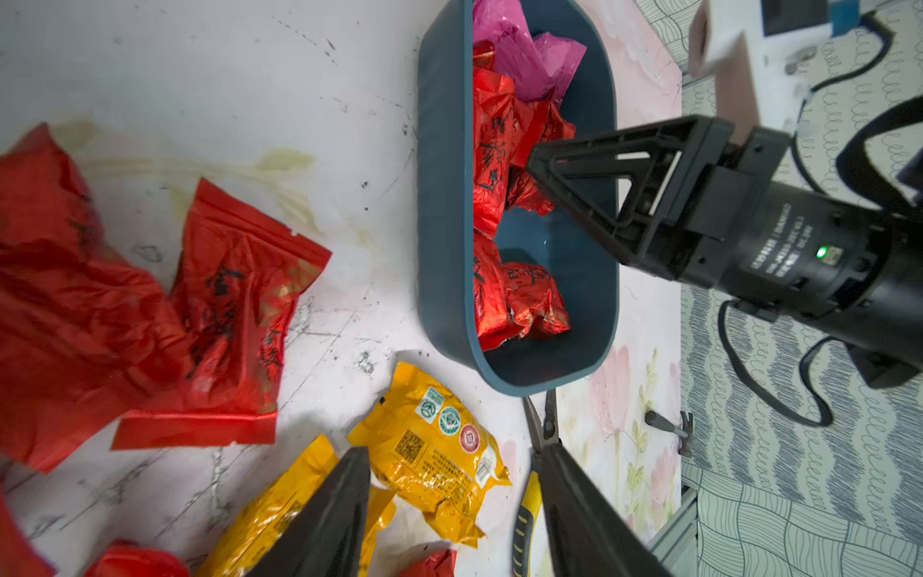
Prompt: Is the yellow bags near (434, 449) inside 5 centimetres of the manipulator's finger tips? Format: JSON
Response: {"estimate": false}

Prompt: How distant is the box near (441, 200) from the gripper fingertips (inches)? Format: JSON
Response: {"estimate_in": 5.1}

